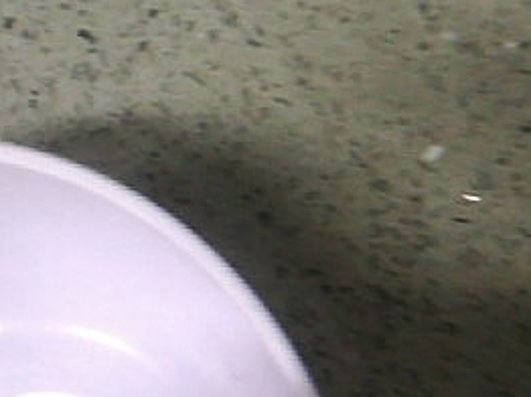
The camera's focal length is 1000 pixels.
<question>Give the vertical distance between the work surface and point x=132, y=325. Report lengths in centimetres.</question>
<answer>2.3cm</answer>
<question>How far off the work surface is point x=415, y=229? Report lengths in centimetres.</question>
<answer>0.0cm</answer>
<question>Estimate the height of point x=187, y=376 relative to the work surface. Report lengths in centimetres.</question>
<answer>2.3cm</answer>
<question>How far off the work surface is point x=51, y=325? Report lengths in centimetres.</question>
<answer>1.8cm</answer>
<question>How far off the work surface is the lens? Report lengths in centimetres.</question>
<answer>20.2cm</answer>
